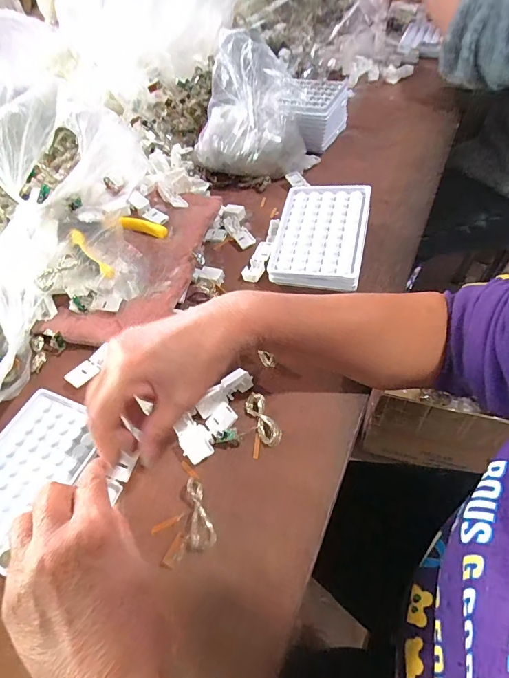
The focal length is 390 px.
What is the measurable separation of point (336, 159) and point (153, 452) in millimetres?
493

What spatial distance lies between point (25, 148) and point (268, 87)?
0.307m

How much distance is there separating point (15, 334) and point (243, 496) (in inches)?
8.91

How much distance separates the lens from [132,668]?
191 millimetres

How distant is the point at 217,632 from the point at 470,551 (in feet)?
0.550

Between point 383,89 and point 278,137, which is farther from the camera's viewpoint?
point 383,89

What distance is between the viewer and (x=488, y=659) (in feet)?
0.597

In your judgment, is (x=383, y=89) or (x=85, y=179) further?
(x=383, y=89)

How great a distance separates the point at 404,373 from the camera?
32.1 centimetres

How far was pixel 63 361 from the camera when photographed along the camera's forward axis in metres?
0.401

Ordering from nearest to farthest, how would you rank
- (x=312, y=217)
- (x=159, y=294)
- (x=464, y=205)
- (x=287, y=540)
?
(x=287, y=540)
(x=159, y=294)
(x=312, y=217)
(x=464, y=205)

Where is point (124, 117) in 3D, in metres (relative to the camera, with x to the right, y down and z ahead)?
(-0.216, -0.368, 0.643)

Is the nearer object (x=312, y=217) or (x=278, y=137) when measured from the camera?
(x=312, y=217)

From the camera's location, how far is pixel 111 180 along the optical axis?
46.7 cm

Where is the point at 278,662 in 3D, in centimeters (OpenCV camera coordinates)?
(1.5, 20.3, 24.3)

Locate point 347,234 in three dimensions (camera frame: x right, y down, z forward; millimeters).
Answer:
(100, -113, 420)

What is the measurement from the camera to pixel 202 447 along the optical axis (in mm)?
313

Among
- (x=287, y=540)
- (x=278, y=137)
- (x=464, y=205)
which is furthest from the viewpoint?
(x=464, y=205)

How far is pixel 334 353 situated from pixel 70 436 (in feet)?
0.790

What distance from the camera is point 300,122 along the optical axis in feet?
1.783

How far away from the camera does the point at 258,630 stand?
9.89 inches

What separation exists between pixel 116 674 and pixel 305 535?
142 millimetres

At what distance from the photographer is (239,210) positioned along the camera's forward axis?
51.0 cm
